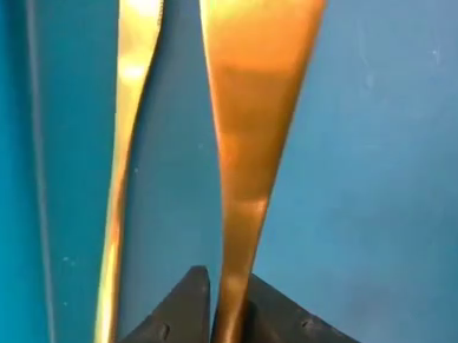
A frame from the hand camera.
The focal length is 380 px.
Q1. what's the in-plane offset to the golden utensil near [138, 53] from the tool tip's line
A1. 25 millimeters left; 63 millimeters up

Q2. How far away from the viewer does the golden utensil near [138, 53] sit?
A2. 122 millimeters

